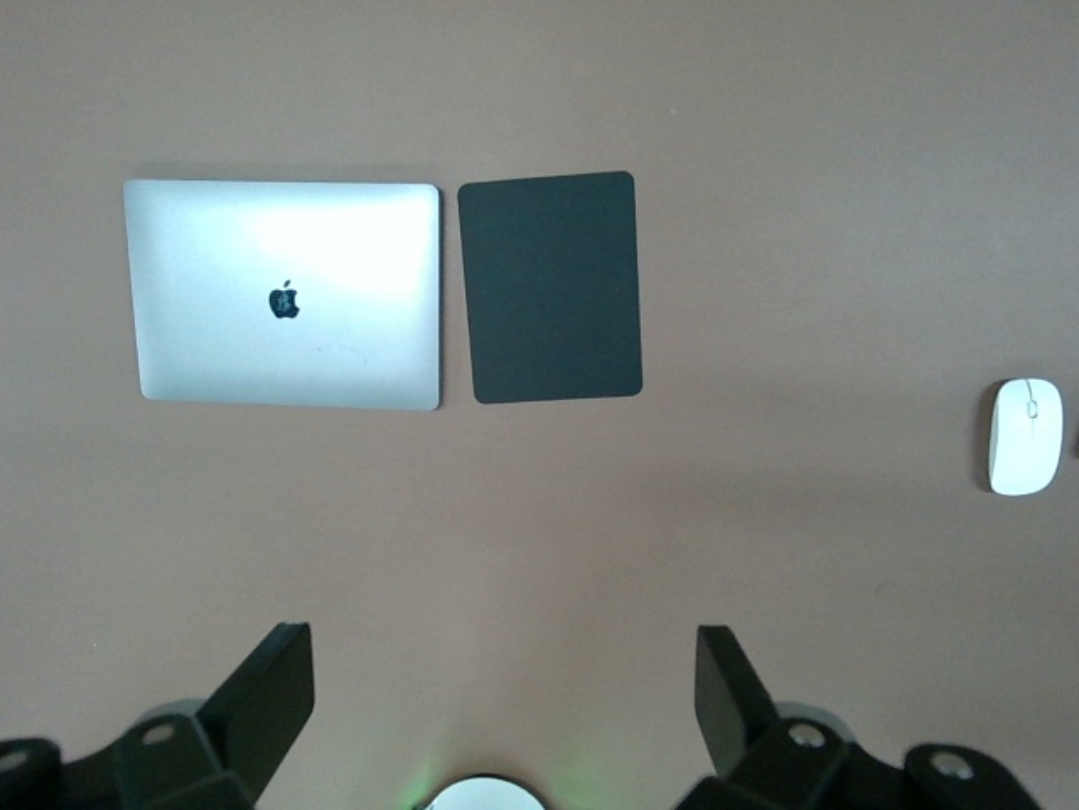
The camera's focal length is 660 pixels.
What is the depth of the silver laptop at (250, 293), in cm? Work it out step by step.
Actual span: about 30.8 cm
Edge pixels: (132, 291), (438, 297)
Span in pixels = sqrt((438 - 132)^2 + (297 - 291)^2) = 306 px
Depth = focal length * actual span / span in pixels = 660 * 30.8 / 306 = 66.4 cm
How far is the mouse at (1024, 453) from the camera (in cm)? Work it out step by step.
Actual span: about 11.2 cm
Edge pixels: (1022, 494), (1030, 378)
Span in pixels = sqrt((1030 - 1022)^2 + (494 - 378)^2) = 116 px
Depth = focal length * actual span / span in pixels = 660 * 11.2 / 116 = 63.7 cm
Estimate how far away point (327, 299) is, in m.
0.627
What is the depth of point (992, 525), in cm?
64.3
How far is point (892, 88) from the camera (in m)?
0.575
